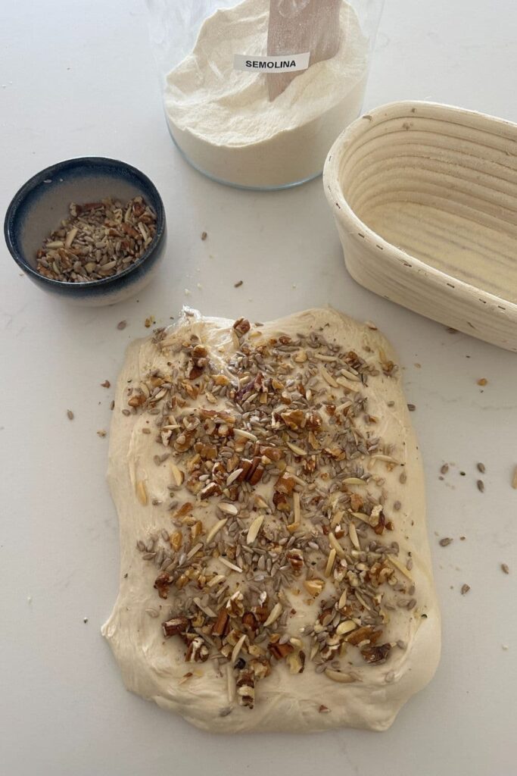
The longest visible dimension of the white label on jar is 5 centimetres.
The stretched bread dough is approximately 19 centimetres in width.
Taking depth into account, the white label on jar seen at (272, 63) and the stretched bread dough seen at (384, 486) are 30 centimetres apart.
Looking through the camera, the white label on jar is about 70 centimetres away.
